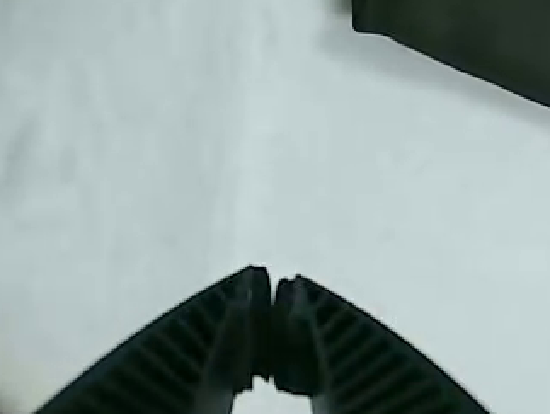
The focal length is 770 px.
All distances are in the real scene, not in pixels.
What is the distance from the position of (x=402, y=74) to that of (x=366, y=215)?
0.160 feet

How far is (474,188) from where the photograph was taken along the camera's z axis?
0.26m

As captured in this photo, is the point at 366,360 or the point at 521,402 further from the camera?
the point at 521,402

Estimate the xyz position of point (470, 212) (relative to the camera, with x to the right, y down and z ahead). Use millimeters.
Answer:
(68, 2, 261)

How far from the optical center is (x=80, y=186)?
9.75 inches

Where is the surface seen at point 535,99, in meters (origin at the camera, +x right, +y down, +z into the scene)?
(0.083, -0.034, 0.239)

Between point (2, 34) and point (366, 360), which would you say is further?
point (2, 34)

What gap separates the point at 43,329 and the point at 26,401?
1.04 inches

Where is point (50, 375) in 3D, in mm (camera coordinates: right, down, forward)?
(-75, 56, 262)

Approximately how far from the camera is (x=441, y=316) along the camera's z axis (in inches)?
10.62

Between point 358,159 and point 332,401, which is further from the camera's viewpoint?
point 358,159

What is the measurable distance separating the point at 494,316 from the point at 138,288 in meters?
0.12

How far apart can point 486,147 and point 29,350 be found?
16.6cm

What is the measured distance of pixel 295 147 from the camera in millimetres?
251

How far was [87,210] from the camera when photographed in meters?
0.25

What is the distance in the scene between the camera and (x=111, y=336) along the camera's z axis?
0.26 meters

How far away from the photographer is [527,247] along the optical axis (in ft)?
0.87

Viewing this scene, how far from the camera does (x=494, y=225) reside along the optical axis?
10.36 inches

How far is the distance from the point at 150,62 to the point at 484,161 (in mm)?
115

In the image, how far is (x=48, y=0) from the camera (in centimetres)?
23.4

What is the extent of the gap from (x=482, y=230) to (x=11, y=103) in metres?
0.16
